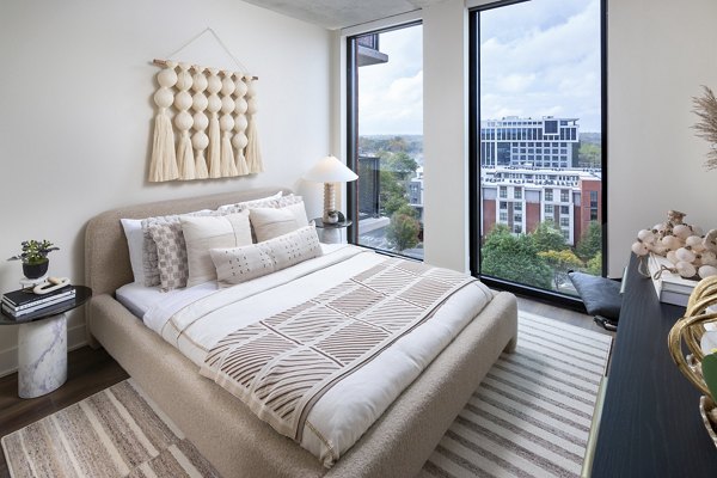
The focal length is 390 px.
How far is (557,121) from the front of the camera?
10.1ft

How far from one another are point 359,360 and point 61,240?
2165 millimetres

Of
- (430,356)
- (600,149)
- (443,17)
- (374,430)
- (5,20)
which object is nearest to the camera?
(374,430)

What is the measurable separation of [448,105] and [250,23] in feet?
6.16

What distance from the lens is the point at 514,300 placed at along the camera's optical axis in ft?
7.91

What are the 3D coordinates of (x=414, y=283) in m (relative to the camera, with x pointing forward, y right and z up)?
(2.36, 0.34, -0.27)

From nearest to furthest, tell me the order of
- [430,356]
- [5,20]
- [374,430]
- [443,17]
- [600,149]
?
[374,430], [430,356], [5,20], [600,149], [443,17]

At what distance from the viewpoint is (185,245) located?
2.52 m

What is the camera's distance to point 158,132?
9.16 ft

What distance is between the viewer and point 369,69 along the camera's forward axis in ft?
13.8

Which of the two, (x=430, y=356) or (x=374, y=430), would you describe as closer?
(x=374, y=430)

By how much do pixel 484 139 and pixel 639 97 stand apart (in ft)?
3.87

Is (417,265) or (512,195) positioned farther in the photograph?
(512,195)

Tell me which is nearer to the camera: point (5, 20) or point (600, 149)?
point (5, 20)

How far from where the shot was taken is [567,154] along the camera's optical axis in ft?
10.0

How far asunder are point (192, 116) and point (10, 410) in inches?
84.7

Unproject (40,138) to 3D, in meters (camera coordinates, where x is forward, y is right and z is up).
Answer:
(2.32, -1.91, 0.60)

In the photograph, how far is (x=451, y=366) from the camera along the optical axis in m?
1.71

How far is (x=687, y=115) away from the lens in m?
2.43

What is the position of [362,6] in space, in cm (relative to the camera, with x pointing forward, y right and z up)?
(347, 4, 208)

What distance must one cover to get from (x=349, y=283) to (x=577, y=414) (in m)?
1.38

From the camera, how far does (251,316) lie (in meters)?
1.97

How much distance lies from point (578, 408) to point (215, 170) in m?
2.95
